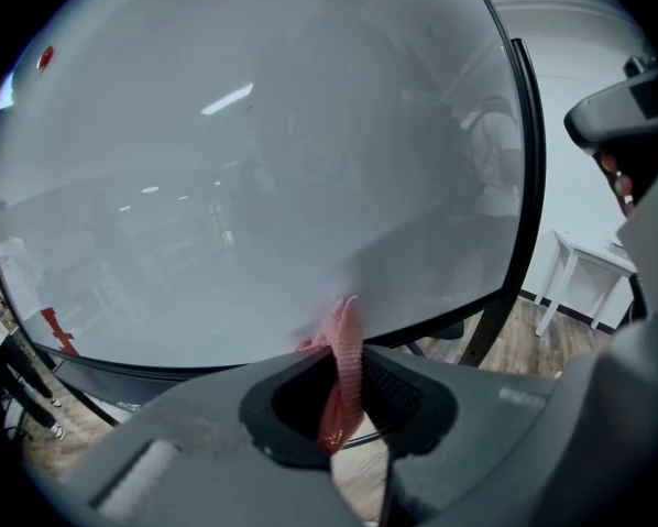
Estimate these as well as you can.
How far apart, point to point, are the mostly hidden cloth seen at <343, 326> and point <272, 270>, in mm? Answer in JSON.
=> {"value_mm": 58}
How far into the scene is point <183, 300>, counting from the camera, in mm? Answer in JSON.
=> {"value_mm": 91}
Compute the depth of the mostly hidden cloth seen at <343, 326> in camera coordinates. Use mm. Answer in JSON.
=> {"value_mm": 106}
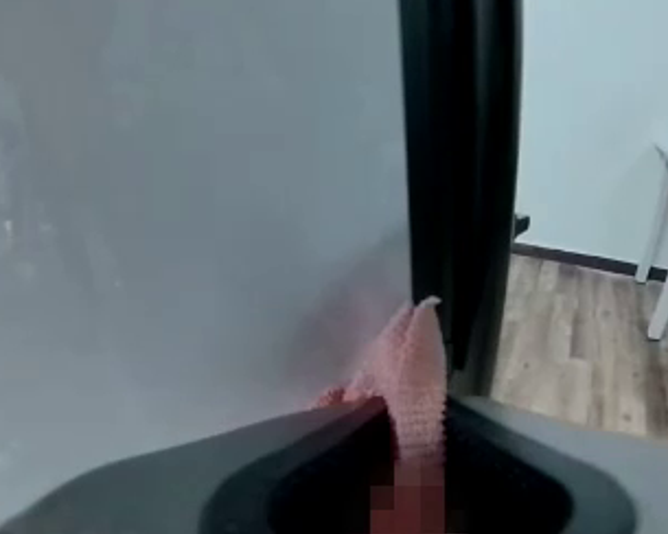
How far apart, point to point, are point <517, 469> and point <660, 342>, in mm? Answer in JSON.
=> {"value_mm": 1485}
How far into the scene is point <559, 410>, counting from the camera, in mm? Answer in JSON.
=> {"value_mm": 844}
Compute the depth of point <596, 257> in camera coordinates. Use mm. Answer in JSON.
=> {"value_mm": 1292}
